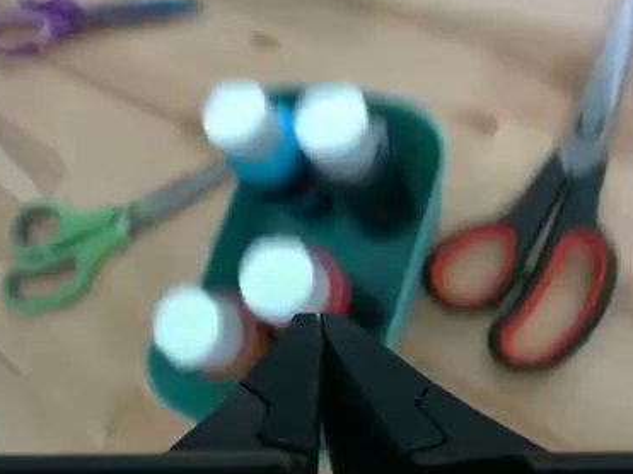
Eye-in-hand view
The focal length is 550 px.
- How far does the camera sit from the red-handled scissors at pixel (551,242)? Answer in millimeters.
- 252 mm
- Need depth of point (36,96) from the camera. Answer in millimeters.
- 403 mm
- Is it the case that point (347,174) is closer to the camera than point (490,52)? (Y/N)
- Y
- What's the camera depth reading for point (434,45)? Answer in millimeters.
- 309 mm
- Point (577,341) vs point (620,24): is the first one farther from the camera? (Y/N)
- N
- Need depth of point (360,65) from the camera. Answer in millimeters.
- 320 mm
